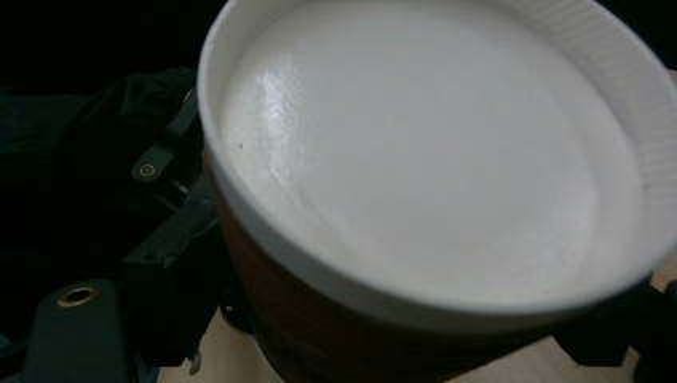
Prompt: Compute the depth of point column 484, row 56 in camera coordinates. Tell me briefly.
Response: About 3.3 inches from the camera.

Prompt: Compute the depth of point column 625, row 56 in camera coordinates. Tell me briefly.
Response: About 3.1 inches from the camera.

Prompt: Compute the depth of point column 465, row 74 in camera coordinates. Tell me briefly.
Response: About 3.2 inches from the camera.

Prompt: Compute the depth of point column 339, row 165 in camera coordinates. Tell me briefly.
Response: About 2.7 inches from the camera.

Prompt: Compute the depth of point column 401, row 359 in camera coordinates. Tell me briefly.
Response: About 2.4 inches from the camera.

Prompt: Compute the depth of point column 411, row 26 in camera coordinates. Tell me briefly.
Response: About 3.4 inches from the camera.

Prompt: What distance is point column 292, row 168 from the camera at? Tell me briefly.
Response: It's about 2.7 inches away.

